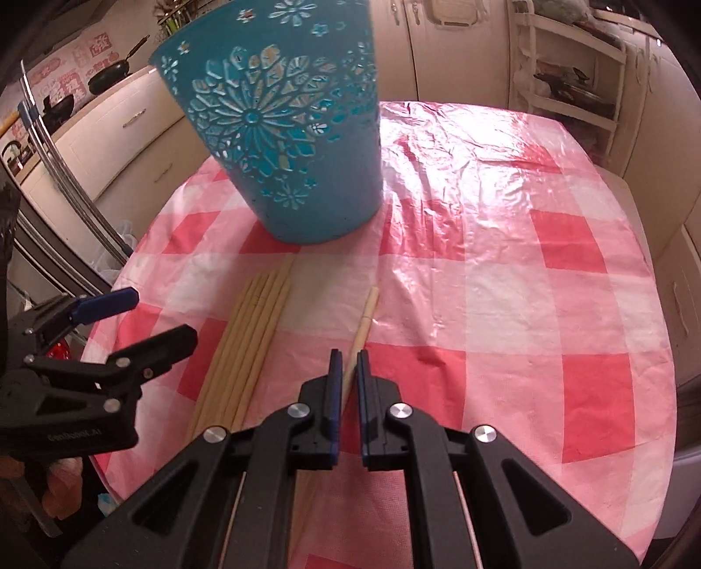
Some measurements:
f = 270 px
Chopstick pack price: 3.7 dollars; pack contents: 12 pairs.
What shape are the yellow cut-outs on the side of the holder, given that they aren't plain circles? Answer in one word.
Flowers (the holder is teal, not yellow)
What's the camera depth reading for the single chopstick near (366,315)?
Roughly 14.5 cm
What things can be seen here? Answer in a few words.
Holder, wooden sticks, tablecloth, grippers, kitchen cabinets, pans
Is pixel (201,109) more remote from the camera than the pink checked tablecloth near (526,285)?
No
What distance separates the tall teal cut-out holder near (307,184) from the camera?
Roughly 14.1 cm
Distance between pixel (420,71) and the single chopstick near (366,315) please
Roughly 106.5 cm
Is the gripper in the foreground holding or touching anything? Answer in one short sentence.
Its jaws are around a thin wooden stick, which it seems to be touching or about to grip.
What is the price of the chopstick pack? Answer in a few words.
3.7 dollars
